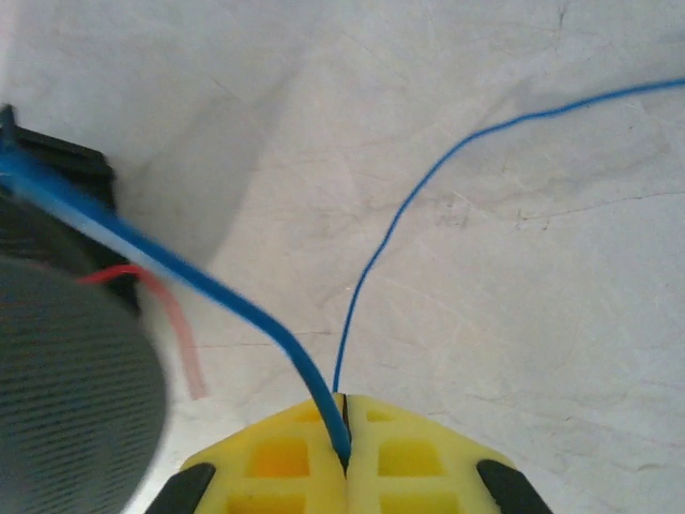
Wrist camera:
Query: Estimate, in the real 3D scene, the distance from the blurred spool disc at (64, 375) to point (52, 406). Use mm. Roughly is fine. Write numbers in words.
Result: Eleven millimetres.
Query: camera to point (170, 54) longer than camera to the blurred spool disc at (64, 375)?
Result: Yes.
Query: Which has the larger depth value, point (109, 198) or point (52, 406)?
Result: Point (109, 198).
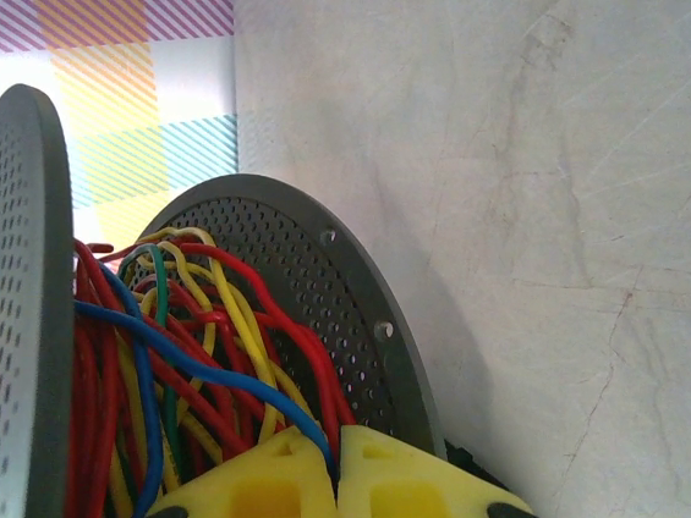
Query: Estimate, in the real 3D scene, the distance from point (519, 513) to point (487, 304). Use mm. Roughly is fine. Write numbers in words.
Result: Two hundred eleven millimetres.
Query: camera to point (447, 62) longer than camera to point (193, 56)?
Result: No.
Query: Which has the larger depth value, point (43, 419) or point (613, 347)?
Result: Point (613, 347).
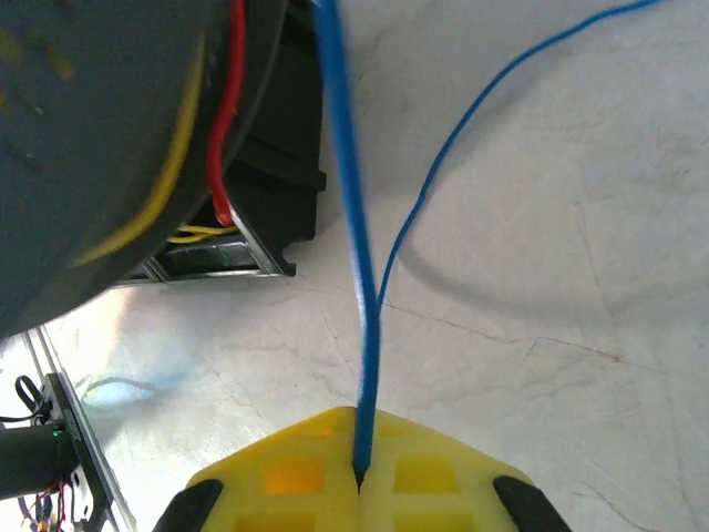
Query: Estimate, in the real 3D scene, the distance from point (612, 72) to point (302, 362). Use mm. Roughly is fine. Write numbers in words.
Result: One hundred ninety-six millimetres.
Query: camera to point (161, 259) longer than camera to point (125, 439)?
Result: No.
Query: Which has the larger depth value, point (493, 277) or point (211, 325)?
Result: Point (211, 325).
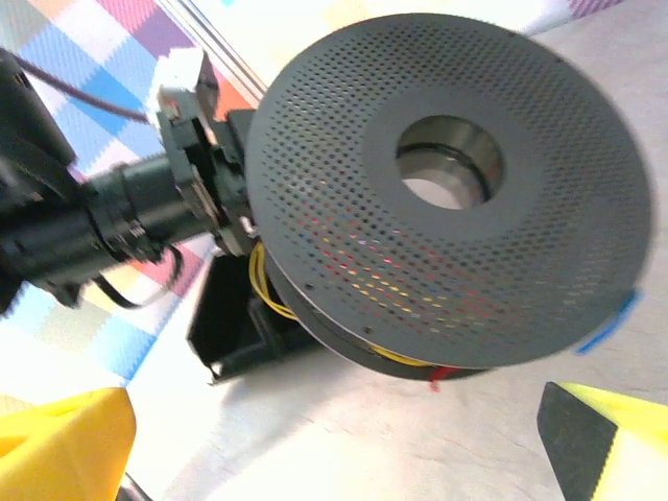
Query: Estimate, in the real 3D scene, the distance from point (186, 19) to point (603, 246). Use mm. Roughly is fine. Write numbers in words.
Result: Eight hundred seventy-one millimetres.
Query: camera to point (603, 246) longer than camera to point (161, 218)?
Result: No.
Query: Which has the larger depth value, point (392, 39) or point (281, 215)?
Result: Point (392, 39).
